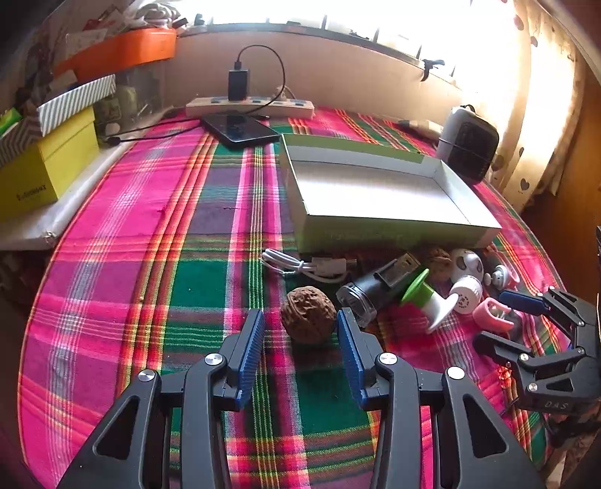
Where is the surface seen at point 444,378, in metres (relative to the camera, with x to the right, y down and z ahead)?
(0.052, 0.044, 0.062)

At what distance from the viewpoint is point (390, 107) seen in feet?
1.723

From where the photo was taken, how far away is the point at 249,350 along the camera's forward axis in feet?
0.282

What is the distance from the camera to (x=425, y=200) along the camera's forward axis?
0.253 metres

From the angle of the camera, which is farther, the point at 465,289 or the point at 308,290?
the point at 465,289

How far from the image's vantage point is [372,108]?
0.528m

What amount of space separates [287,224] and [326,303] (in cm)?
9.0

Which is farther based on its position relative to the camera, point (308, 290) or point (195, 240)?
point (195, 240)

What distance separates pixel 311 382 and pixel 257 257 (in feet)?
0.298

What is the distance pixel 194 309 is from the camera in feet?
0.423

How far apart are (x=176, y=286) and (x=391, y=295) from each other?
138 millimetres

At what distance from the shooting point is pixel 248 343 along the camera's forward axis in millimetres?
90

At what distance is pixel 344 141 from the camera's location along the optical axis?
9.73 inches

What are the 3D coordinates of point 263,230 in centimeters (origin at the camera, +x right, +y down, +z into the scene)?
(-2.8, -2.0, 17.9)

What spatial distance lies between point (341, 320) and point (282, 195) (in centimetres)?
14.3

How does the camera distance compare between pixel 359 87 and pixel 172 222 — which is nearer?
pixel 172 222

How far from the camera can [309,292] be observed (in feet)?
0.388

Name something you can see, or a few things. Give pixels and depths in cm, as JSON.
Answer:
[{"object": "power strip", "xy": [249, 105], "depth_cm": 36.1}, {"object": "phone", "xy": [240, 129], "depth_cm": 29.1}, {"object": "brown walnut", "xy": [308, 319], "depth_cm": 11.3}, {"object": "black flashlight", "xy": [375, 287], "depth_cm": 13.3}]
